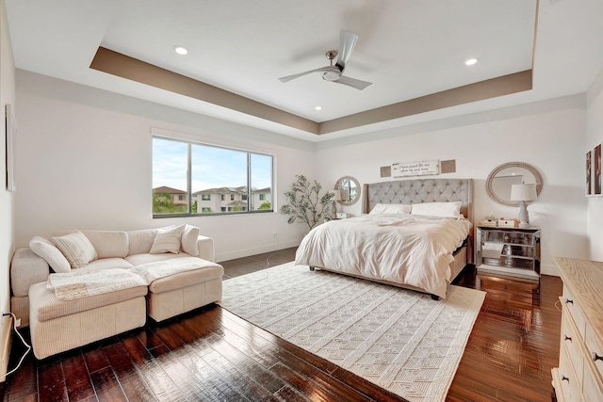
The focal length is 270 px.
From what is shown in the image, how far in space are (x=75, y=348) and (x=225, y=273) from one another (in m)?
2.12

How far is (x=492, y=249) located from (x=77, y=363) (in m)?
5.10

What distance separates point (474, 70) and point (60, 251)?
5400mm

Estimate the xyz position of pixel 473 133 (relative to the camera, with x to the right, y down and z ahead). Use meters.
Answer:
(3.03, -1.20, 4.75)

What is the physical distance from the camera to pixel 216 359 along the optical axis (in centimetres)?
201

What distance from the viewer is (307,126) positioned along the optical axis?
5.98 m

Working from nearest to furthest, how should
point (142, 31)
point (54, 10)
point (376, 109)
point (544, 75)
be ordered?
point (54, 10), point (142, 31), point (544, 75), point (376, 109)

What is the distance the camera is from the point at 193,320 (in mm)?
2637

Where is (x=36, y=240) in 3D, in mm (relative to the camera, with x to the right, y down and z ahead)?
(-2580, 385, 2625)

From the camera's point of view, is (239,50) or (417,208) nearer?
(239,50)

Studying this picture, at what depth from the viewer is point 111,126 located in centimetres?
371

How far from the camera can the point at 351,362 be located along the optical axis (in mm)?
1943

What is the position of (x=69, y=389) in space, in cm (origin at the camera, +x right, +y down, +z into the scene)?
(-146, 119, 170)

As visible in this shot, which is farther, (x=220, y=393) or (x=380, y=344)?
(x=380, y=344)

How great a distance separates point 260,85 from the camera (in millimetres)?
4137

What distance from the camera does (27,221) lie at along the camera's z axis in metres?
3.11

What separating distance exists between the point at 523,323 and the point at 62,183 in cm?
524

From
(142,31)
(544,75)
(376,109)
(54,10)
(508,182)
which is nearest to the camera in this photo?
(54,10)

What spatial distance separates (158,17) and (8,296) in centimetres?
273

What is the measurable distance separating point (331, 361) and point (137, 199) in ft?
11.5

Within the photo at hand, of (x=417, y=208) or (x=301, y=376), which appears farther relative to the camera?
(x=417, y=208)

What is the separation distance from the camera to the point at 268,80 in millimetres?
3971

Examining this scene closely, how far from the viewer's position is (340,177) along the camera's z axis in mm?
6594
